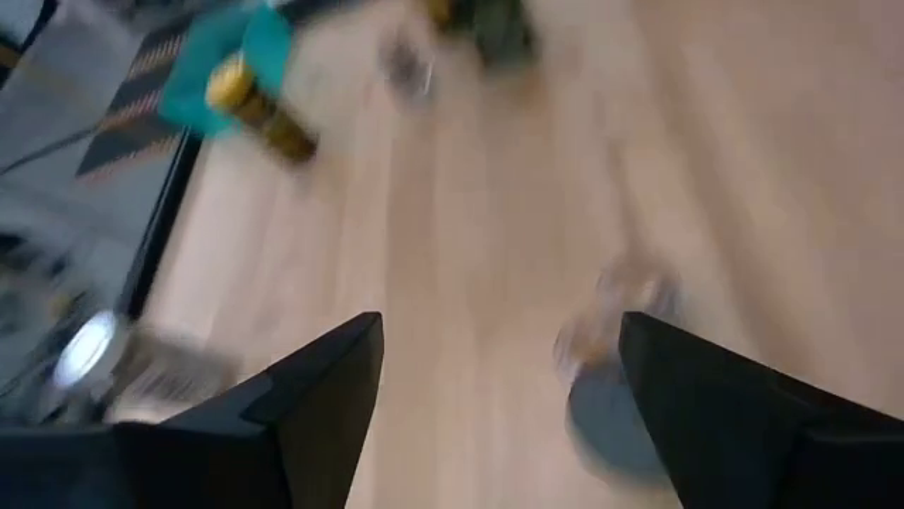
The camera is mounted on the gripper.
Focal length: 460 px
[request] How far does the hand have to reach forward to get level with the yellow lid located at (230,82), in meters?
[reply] About 0.341 meters
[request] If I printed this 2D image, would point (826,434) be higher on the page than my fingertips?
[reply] No
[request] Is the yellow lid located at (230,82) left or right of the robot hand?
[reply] Left
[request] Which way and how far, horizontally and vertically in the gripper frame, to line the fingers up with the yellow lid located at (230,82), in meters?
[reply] 0.213 meters to the left and 0.065 meters up
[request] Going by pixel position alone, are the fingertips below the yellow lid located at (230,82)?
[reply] Yes
